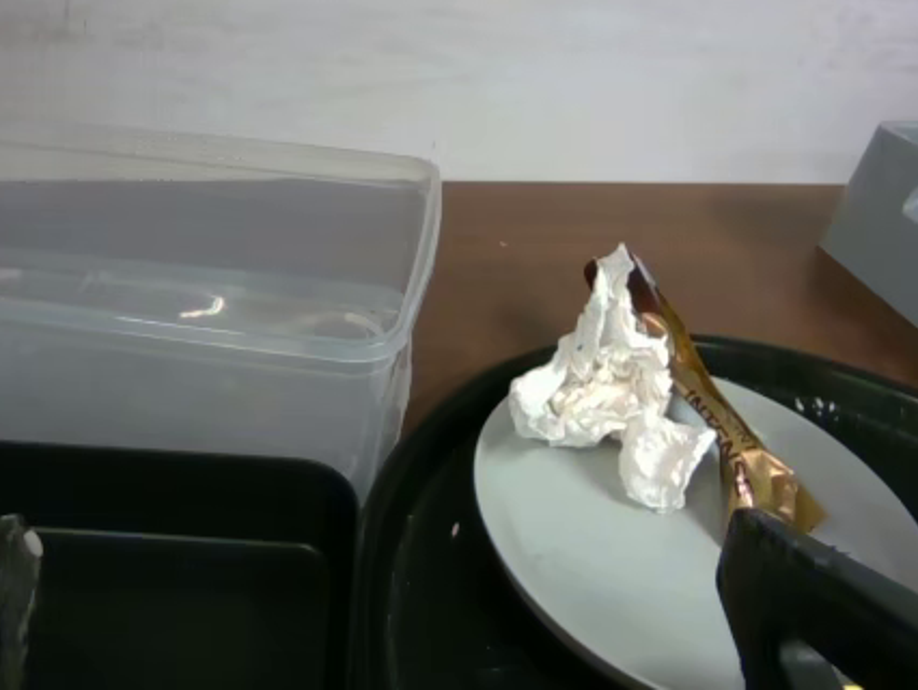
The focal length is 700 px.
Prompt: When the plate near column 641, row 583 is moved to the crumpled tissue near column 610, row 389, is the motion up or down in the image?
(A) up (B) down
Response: (A) up

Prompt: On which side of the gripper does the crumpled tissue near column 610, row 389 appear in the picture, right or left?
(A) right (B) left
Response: (A) right

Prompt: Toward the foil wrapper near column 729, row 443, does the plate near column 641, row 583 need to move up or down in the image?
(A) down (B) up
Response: (B) up

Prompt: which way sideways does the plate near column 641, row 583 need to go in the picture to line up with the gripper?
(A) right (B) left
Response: (B) left

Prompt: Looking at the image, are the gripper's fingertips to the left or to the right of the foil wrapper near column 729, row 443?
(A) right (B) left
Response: (B) left

